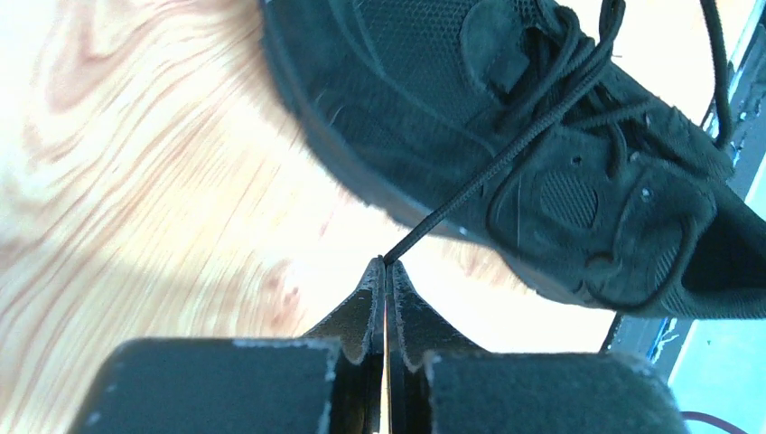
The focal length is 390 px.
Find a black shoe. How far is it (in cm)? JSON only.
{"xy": [448, 94], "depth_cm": 12.9}
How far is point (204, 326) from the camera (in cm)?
16.9
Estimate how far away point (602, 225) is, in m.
0.153
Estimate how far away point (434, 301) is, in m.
0.228
